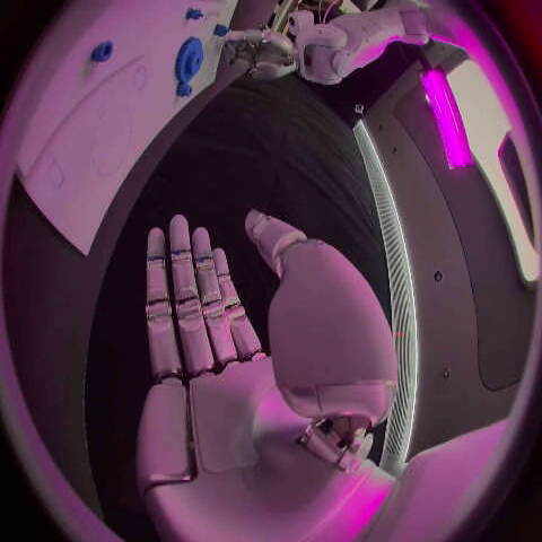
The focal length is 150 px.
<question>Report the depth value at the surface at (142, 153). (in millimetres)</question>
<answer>about 150 millimeters</answer>
